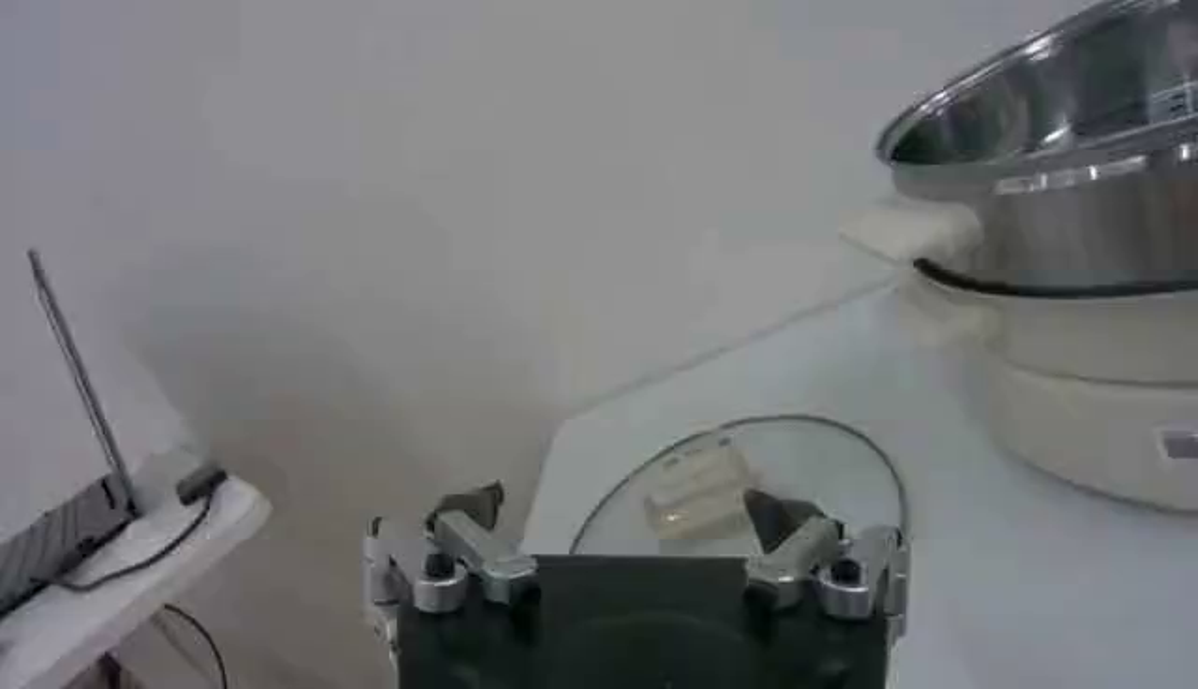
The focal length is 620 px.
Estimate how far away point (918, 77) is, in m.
0.613
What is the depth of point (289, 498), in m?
0.971
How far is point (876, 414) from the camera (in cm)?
52.8
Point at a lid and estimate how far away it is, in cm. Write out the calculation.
Pixel: (805, 457)
Opposite edges: (588, 518), (888, 459)
Size in the image = √((888 - 588)² + (518 - 459)²) = 306 px
Actual size ≈ 27.6 cm
Distance = focal length · actual size / size in the image = 620 · 27.6 / 306 = 55.9 cm
